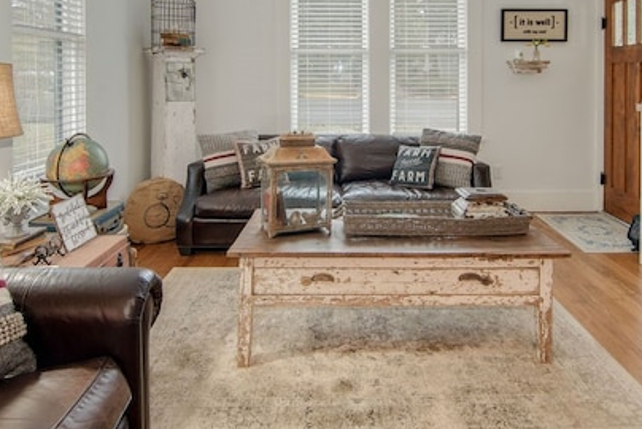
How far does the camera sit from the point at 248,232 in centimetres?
275

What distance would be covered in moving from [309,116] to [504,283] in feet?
11.3

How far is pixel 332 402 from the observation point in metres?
2.31

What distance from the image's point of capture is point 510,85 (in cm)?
546

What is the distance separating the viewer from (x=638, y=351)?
8.75 ft

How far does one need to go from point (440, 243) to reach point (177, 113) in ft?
10.5

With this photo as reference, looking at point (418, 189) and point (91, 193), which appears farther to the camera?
point (418, 189)

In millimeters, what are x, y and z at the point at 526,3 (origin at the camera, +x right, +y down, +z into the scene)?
(1899, -1944, 5331)

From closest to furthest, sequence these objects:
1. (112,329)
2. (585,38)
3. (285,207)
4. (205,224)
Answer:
(112,329) → (285,207) → (205,224) → (585,38)

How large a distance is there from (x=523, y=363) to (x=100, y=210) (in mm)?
2209

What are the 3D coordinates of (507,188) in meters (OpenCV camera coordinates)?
(1.78, -0.25, 5.64)

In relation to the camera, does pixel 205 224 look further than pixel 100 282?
Yes

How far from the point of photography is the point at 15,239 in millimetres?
2447

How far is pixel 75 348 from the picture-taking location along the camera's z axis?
5.56 feet

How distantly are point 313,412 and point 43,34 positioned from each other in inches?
108

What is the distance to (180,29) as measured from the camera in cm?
537

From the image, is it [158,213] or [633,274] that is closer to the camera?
[633,274]

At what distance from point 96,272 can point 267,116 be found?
395 cm

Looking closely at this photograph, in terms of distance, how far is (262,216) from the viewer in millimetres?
2758

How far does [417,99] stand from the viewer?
5527 mm

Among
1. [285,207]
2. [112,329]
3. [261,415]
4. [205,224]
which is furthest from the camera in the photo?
[205,224]

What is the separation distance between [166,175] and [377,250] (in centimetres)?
307

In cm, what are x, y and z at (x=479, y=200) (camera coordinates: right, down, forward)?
(71, -6, 265)
